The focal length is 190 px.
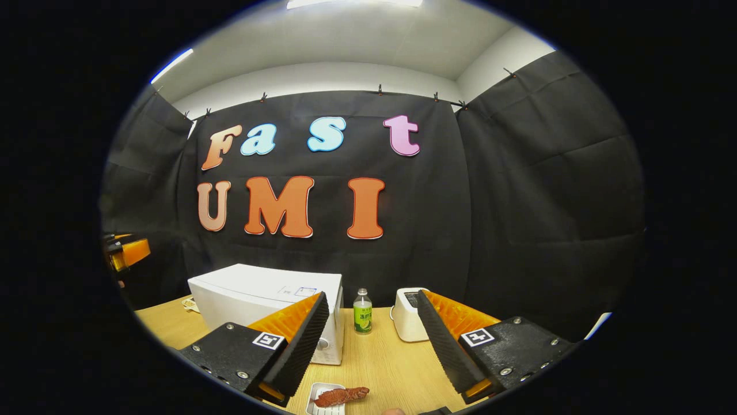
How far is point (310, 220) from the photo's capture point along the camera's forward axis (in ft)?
2.613

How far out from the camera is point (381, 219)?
828 mm

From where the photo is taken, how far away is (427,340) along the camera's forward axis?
0.430m

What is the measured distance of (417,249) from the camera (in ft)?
2.716

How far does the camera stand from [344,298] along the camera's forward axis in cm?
77.7

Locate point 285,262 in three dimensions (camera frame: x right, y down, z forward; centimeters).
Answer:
(-39.7, 27.0, 77.1)

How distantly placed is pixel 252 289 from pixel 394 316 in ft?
1.604

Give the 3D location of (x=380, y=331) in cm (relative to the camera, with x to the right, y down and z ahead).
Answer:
(3.4, 47.2, 51.7)

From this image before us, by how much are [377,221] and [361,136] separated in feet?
1.581

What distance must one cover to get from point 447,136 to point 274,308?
1.134 metres

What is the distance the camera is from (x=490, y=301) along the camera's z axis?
0.655 meters

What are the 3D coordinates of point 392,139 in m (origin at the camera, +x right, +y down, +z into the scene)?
(0.115, -0.420, 0.872)

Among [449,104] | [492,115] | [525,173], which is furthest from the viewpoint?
[449,104]

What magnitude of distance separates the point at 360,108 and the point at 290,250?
917 millimetres

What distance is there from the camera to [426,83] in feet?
3.488

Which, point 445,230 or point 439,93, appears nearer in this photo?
point 445,230

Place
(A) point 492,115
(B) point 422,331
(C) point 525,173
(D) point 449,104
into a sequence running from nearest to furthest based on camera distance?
(B) point 422,331, (C) point 525,173, (A) point 492,115, (D) point 449,104

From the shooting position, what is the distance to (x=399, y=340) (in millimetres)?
451

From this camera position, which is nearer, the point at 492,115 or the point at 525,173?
the point at 525,173

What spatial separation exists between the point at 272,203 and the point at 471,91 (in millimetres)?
1727

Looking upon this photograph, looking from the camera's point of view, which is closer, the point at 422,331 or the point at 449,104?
the point at 422,331

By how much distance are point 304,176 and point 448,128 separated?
0.857 metres

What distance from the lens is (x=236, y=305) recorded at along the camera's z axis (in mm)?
286
